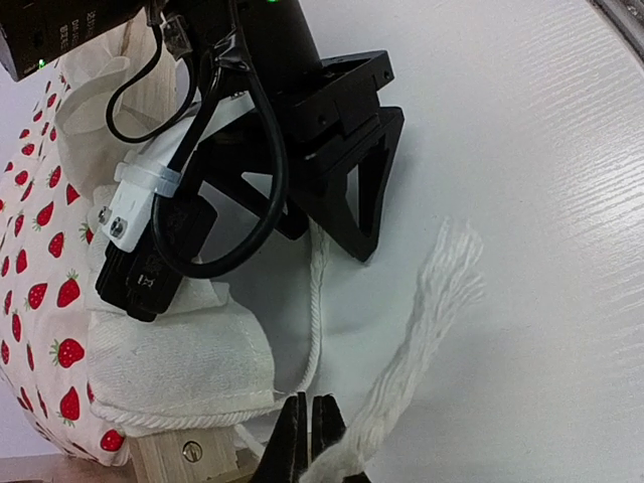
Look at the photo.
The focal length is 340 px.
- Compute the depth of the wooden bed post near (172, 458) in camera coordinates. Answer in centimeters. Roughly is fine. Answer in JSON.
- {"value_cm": 12}
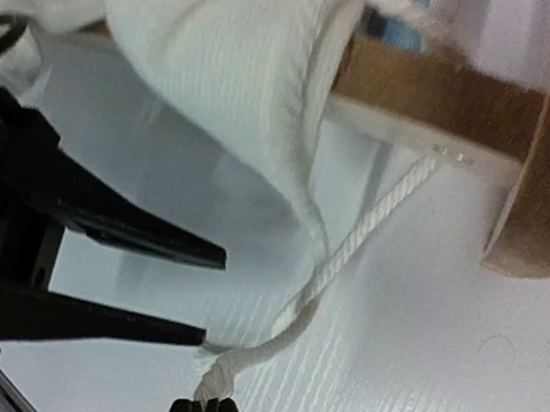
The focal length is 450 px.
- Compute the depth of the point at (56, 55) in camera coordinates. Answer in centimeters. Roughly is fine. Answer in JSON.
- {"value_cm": 32}
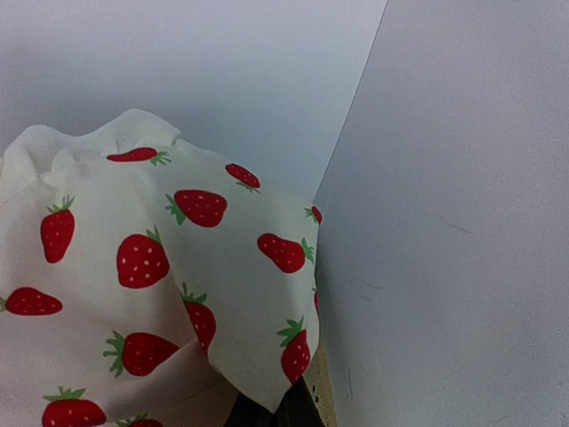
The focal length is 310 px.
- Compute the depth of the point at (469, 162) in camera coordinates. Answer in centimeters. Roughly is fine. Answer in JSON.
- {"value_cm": 22}
